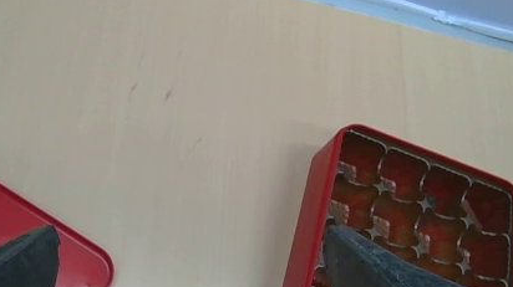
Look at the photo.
Compute the distance along the gripper's forward axis from the finger tips to the red gridded box at (448, 218). Use metres. Just the number.
0.165
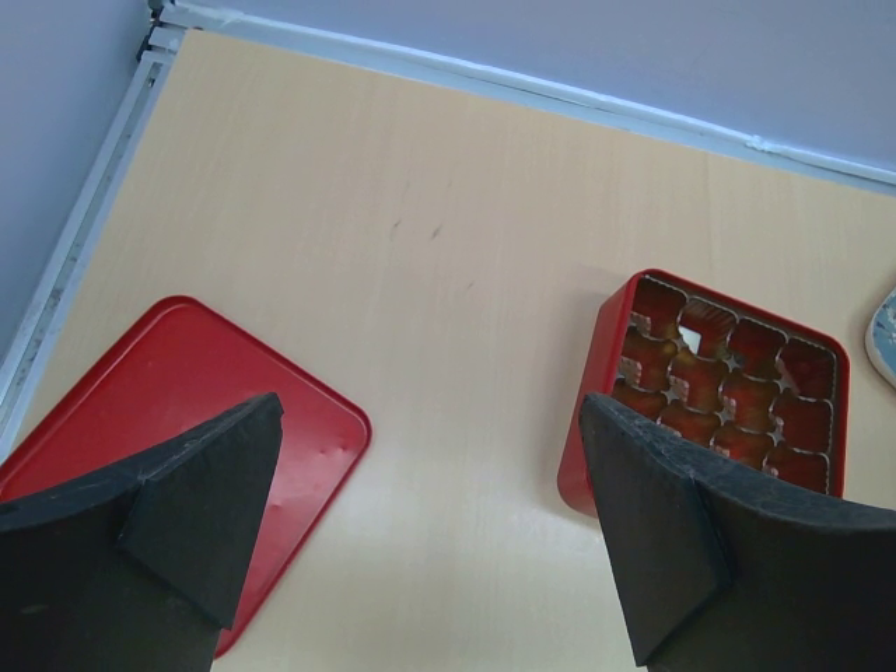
Compute the distance along the gripper's forward axis from the finger tips to the red box at (745, 381). Use metres. Just the number.
0.166
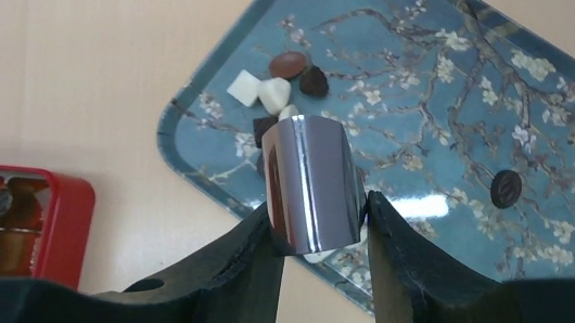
Compute the distance along the gripper's forward axis from the finger tips to the tray at (449, 97). Use metres. Just the number.
0.224
